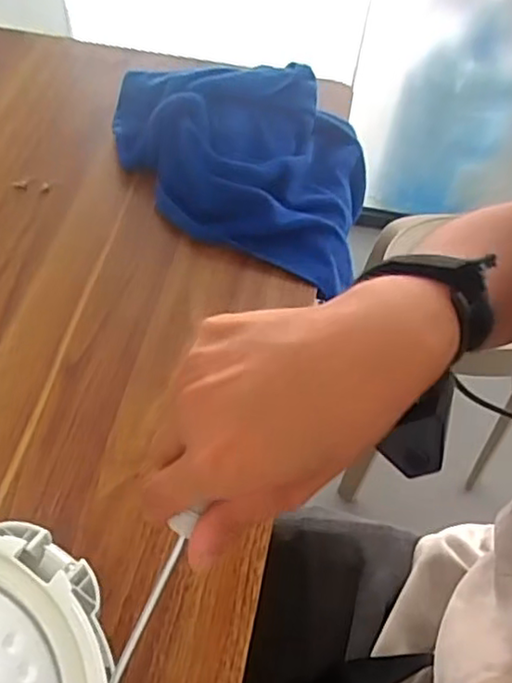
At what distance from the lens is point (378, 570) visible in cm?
49.3

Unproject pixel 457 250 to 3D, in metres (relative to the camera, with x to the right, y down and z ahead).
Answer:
(0.299, -0.128, 0.983)

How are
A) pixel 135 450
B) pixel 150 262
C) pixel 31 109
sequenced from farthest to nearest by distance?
pixel 31 109 > pixel 150 262 > pixel 135 450

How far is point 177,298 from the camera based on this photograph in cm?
50.2

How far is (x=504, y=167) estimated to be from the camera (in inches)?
60.54

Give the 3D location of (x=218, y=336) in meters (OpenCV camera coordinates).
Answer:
(-0.017, 0.000, 0.262)

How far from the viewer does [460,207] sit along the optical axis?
1.63m

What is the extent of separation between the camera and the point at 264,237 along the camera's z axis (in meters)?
0.53

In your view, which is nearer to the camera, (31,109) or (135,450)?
(135,450)

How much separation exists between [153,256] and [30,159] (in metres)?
0.17

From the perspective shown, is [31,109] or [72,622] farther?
[31,109]

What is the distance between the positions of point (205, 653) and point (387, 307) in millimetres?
223

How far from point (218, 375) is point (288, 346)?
3.0cm

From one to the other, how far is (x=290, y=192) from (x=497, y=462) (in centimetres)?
84.4

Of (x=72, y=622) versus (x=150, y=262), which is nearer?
(x=72, y=622)

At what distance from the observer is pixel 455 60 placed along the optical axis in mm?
1334

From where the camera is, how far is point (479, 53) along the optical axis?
131.3cm

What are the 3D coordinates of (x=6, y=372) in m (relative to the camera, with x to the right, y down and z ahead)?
(-0.184, 0.026, 0.453)

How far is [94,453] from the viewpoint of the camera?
0.42m

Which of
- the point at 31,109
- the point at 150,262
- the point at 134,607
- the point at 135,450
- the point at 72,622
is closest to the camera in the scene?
the point at 72,622

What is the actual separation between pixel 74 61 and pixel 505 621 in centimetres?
68.3

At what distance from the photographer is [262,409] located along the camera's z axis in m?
0.24

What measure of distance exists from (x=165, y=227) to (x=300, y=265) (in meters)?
0.12
